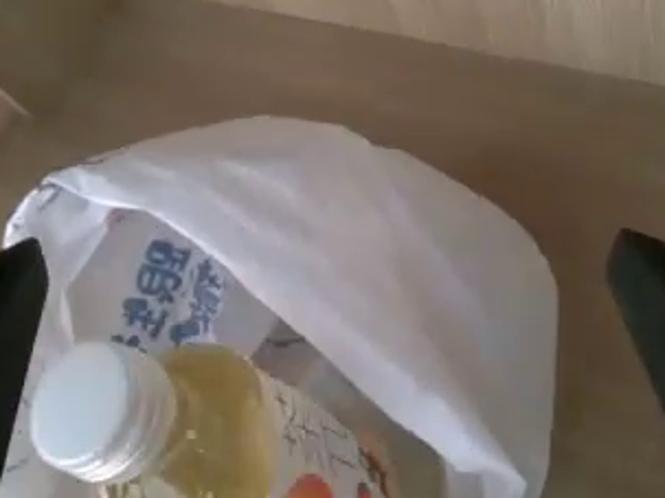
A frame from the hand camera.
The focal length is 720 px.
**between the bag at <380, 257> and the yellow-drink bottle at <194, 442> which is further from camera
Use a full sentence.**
Of the pair the bag at <380, 257> and the yellow-drink bottle at <194, 442>, the one farther out is the bag.

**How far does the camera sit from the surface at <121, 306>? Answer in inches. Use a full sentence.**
In camera coordinates, the surface at <121, 306> has a depth of 14.9 inches.

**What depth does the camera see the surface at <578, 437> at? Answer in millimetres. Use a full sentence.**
The range from the camera to the surface at <578, 437> is 315 millimetres.

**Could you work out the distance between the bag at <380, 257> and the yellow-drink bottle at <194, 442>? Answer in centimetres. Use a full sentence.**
The 3D distance between the bag at <380, 257> and the yellow-drink bottle at <194, 442> comes to 10.9 centimetres.

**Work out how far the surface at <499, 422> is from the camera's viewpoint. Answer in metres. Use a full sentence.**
The depth of the surface at <499, 422> is 0.275 metres.

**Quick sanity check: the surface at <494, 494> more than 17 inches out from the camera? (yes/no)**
no

